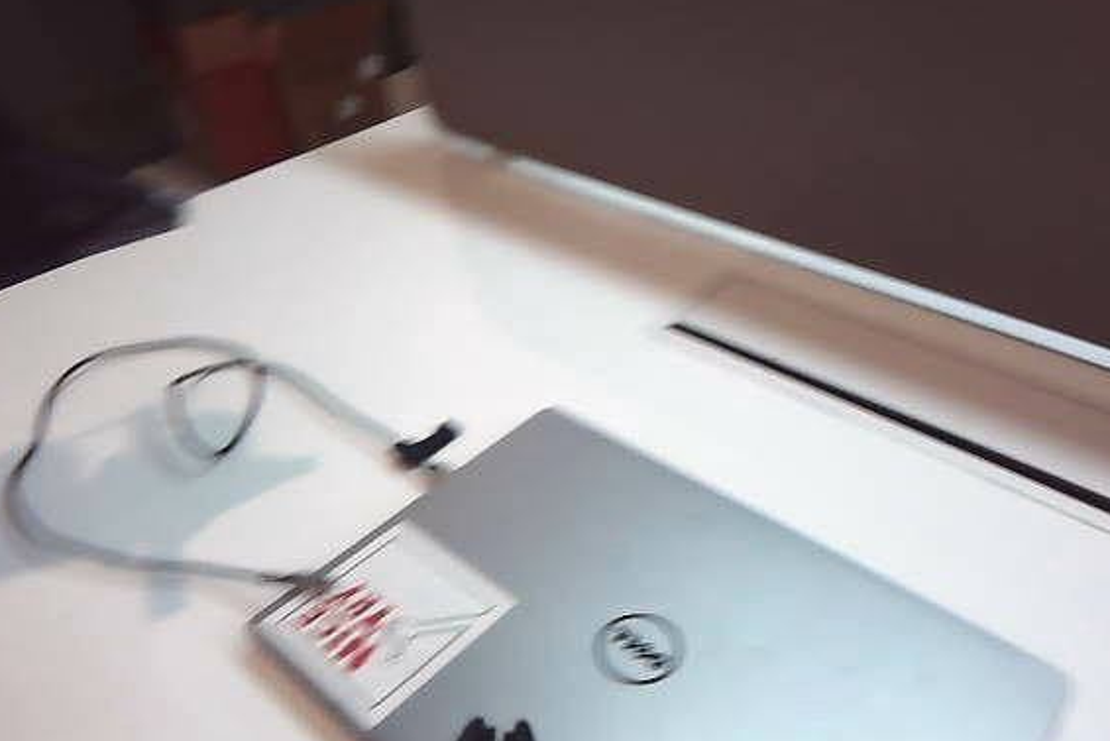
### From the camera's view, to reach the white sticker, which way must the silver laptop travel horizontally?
left

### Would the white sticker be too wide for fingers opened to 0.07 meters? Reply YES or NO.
YES

